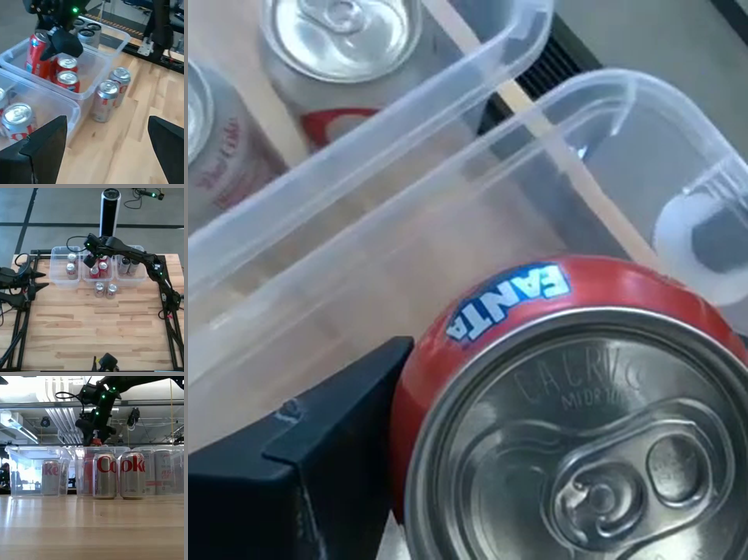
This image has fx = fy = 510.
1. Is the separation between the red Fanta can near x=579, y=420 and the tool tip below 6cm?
Yes
